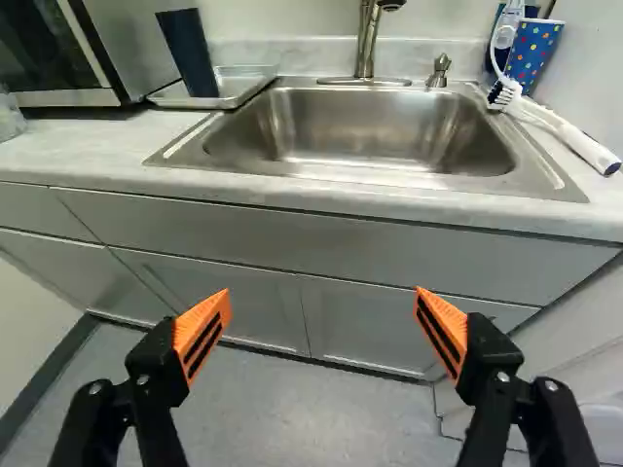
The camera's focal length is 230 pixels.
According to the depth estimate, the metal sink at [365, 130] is sixty-eight centimetres from the camera.
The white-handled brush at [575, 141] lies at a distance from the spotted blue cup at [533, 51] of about twenty-eight centimetres.
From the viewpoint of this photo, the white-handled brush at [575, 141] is thirty-five centimetres away.
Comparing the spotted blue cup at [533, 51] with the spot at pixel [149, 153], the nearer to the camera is the spot at pixel [149, 153].
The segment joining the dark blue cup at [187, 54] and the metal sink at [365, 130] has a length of forty-seven centimetres.
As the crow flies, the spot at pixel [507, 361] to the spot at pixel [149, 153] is fifty-two centimetres.
